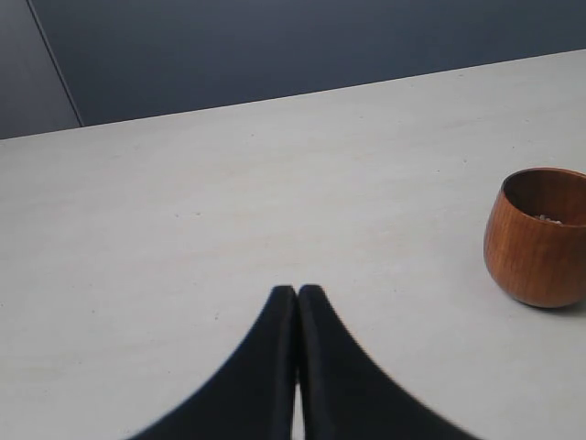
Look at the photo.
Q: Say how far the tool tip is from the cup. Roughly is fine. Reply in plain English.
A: Right now, the cup is 21cm from the gripper tips.
